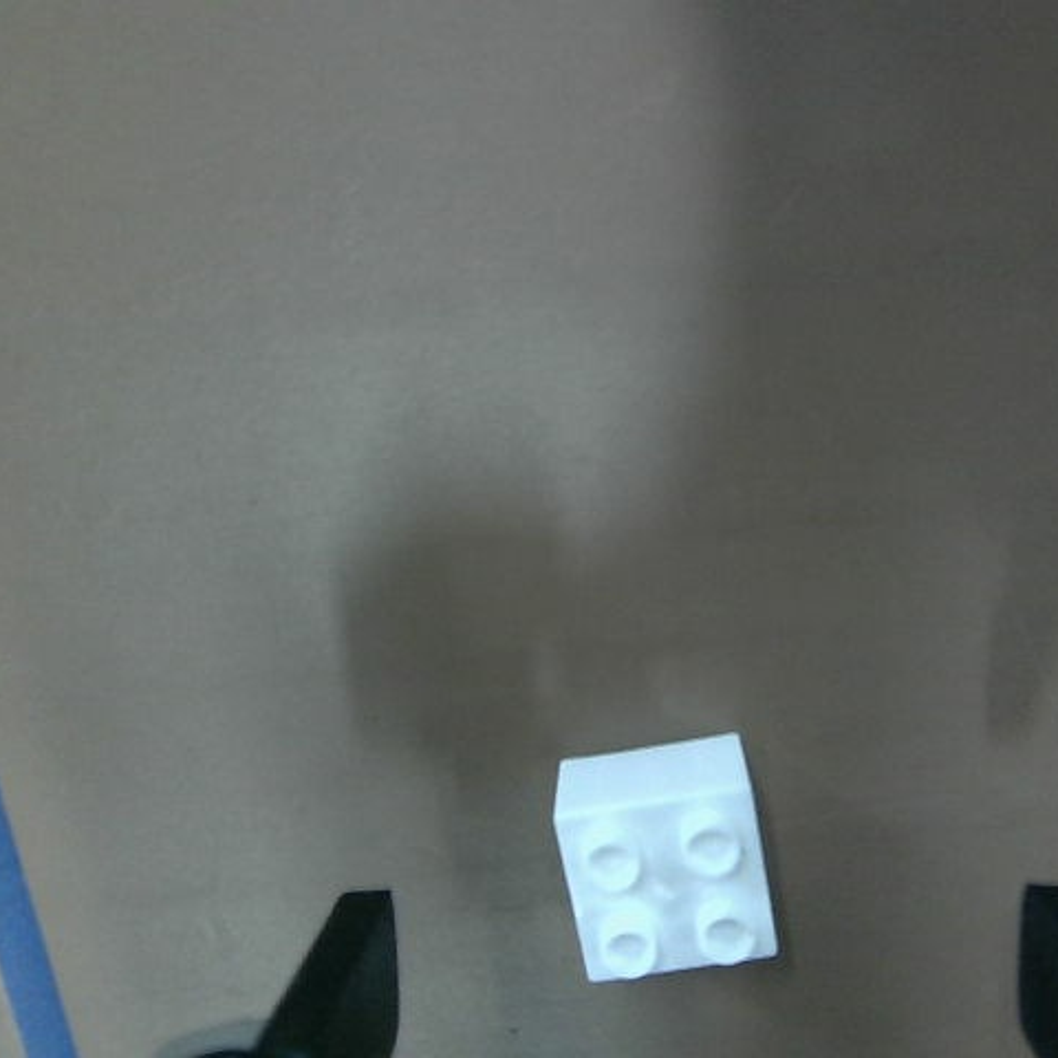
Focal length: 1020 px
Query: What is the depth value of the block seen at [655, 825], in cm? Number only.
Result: 16.5
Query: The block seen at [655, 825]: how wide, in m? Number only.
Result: 0.032
